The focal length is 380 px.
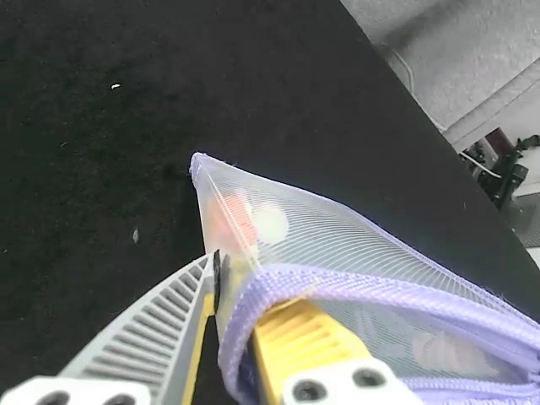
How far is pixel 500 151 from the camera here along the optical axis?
6.022 feet

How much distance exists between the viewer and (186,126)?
1.010 feet

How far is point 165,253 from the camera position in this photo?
27.7 centimetres

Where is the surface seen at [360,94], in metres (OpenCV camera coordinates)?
(0.104, -0.107, 0.401)

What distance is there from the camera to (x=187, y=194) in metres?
0.295

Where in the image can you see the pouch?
(353,253)

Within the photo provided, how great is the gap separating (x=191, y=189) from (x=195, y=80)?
0.095 meters

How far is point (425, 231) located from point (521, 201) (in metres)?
1.526

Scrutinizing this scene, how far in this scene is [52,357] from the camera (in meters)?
0.234

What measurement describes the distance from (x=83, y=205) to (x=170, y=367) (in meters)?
0.202

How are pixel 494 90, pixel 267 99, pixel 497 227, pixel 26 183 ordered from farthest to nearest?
pixel 494 90 → pixel 497 227 → pixel 267 99 → pixel 26 183

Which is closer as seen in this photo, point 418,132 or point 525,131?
point 418,132

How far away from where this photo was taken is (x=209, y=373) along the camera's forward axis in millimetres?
271

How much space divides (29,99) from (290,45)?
235mm

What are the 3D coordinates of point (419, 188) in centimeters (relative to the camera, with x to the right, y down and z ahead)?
(16.8, -0.9, 40.5)

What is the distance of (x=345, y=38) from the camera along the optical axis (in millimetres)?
412

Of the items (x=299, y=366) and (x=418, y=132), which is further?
(x=418, y=132)

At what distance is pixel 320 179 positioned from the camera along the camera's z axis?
35.3 centimetres
